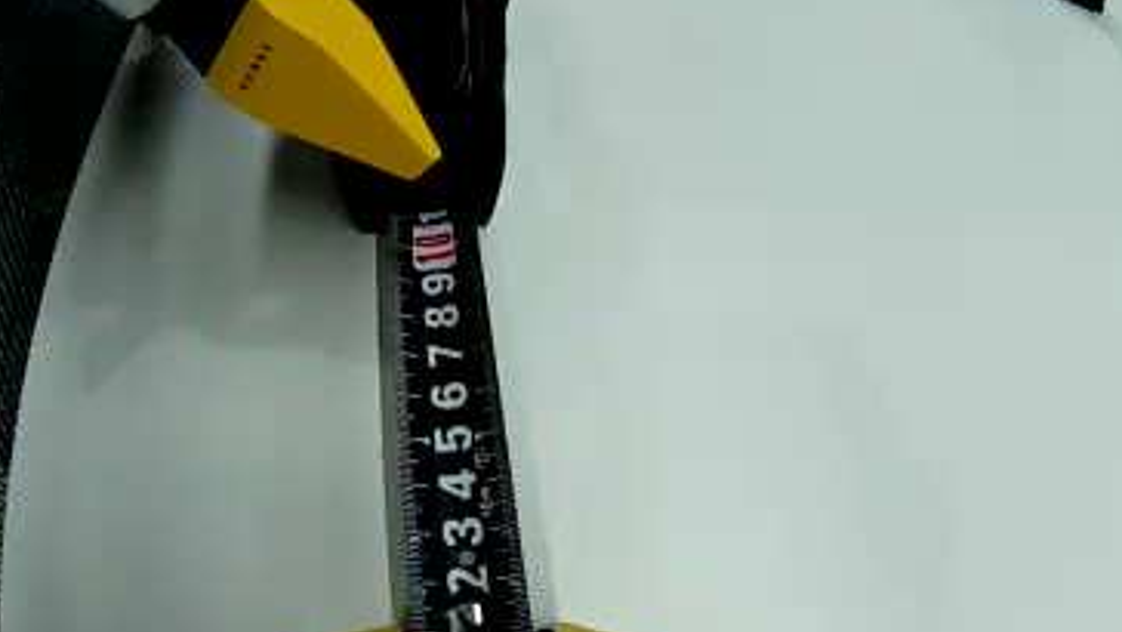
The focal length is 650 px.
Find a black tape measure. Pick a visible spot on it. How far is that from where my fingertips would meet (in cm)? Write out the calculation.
Where the fingertips would meet: at (498, 599), depth ≈ 12.5 cm
Black tape measure: at (466, 615), depth ≈ 11.0 cm
Ahead = object depth − fingertip depth = 11.0 − 12.5 = -1.5 cm
Right of the fingertips ≈ -0.6 cm
Down from the fingertips ≈ -0.4 cm
Straight-line distance = √(ahead² + right² + down²) = √((-1.5)² + (-0.6)² + (-0.4)²) = 1.7 cm
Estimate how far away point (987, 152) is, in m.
0.190
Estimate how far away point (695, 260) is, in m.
0.169
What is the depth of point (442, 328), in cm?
14.3
